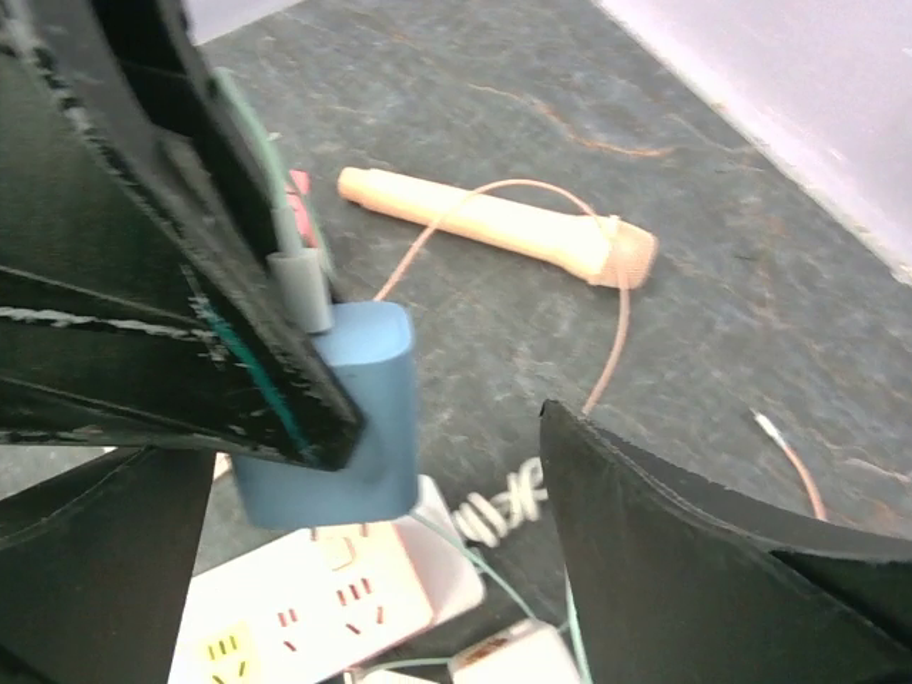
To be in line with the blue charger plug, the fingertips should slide 1.8 centimetres to the left.
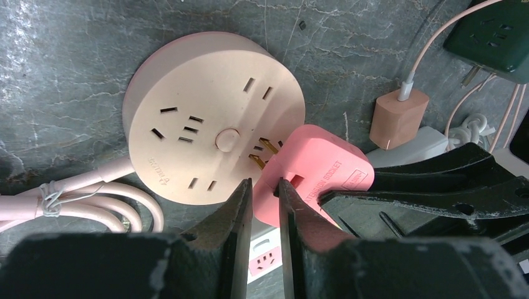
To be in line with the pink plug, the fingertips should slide 2.8 centimetres to the right.
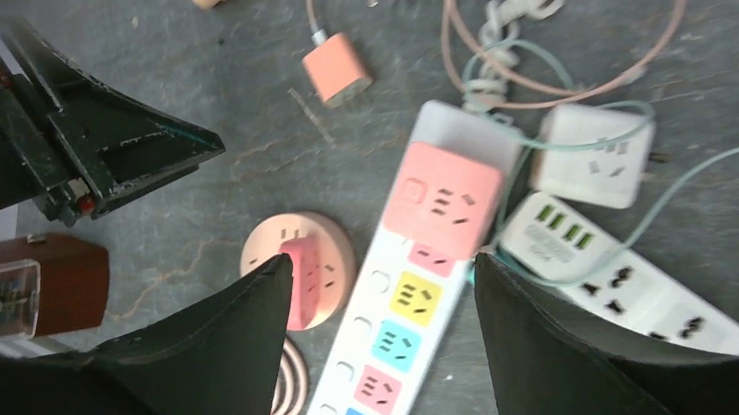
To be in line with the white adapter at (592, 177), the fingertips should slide 12.7 centimetres to the right.
